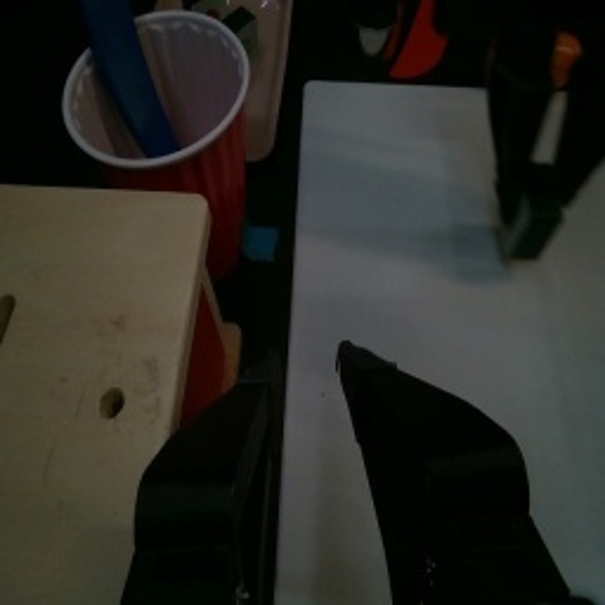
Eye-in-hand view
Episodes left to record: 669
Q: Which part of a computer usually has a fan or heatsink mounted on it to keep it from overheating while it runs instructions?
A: The processor (CPU)
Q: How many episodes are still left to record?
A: There are 669 episodes left to record.
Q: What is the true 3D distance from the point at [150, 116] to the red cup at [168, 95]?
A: 2.8 cm
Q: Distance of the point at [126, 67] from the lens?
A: 19.4 cm
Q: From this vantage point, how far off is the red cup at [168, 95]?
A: 22.7 cm
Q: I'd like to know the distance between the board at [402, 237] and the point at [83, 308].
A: 20.3 cm
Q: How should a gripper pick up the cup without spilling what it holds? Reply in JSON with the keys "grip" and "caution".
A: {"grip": "Close gently around the side of the cup", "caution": "Keep it upright and avoid squeezing hard enough to crush it"}
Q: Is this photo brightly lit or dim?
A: The photo is dim, with much of the background lost in near-black shadow.
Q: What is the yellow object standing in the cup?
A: The object standing in the cup is blue, not yellow, and it looks like a long, flat handle or strip.
